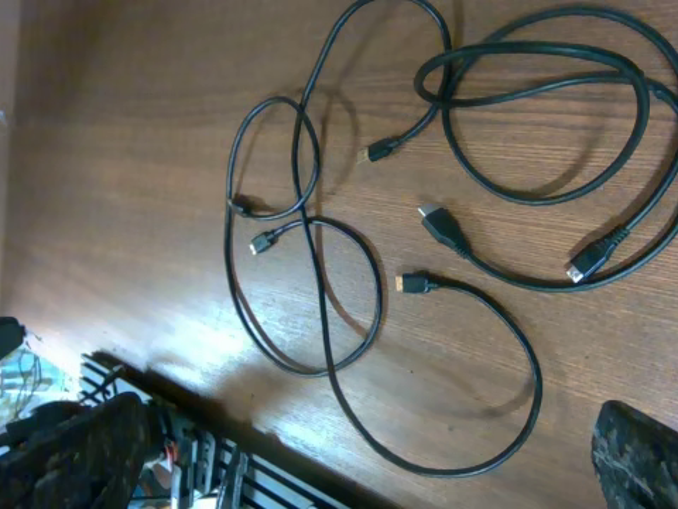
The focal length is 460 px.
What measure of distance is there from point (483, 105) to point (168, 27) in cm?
43.3

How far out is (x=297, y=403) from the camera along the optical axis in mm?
446

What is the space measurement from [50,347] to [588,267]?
0.795m

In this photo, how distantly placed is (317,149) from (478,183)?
0.161 meters

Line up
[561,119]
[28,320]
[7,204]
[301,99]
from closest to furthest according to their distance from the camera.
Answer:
[561,119], [301,99], [28,320], [7,204]

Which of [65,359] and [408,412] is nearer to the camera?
[408,412]

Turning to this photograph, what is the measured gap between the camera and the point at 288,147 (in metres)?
0.455

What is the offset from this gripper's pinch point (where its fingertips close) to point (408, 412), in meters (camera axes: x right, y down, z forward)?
(0.051, 0.094, 0.277)

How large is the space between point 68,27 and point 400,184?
0.657 metres

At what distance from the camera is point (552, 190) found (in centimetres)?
30.4

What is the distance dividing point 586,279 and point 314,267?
23.3cm

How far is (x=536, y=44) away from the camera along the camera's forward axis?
309 mm

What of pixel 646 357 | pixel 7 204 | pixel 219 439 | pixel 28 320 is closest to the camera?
pixel 646 357

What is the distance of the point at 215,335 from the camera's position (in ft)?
1.704

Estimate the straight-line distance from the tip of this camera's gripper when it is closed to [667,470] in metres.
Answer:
0.052

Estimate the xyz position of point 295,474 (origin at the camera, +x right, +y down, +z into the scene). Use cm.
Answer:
(-4.0, 20.8, 43.7)

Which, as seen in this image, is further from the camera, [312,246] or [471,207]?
[312,246]

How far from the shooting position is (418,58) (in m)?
0.369

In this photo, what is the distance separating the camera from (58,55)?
2.475 feet

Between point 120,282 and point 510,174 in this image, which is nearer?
point 510,174

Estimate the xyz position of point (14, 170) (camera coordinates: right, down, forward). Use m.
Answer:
(-0.570, -0.148, 0.850)

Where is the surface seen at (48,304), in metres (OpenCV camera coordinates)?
(-0.462, 0.080, 0.767)

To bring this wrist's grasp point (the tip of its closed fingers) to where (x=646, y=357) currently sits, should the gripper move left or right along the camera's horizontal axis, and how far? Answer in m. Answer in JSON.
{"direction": "right", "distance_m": 0.184}

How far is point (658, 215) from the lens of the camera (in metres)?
0.266

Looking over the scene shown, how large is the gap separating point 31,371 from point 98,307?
2077mm

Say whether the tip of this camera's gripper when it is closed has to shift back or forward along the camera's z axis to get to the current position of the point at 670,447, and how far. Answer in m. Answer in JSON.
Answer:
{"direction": "back", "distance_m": 0.026}

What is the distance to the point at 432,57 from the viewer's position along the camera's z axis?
362 millimetres
